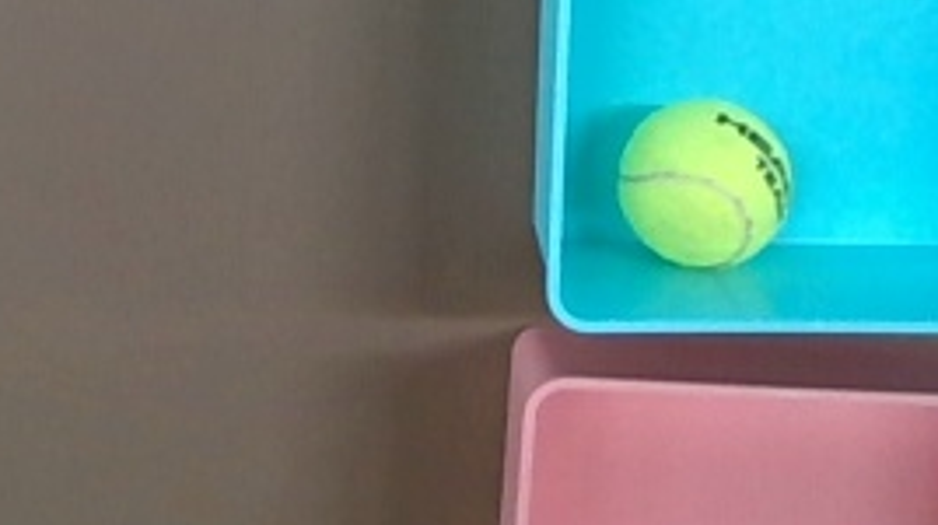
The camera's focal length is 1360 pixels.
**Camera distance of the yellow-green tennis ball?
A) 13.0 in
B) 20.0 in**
B)

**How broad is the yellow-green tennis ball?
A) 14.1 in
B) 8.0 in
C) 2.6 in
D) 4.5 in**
C)

